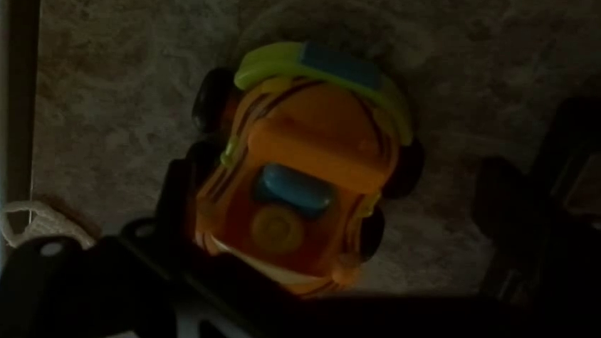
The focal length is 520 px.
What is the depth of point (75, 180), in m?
0.294
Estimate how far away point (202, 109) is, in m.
0.217
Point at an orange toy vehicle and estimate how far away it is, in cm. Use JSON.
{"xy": [320, 151], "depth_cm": 17.5}
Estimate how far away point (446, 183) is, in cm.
24.2
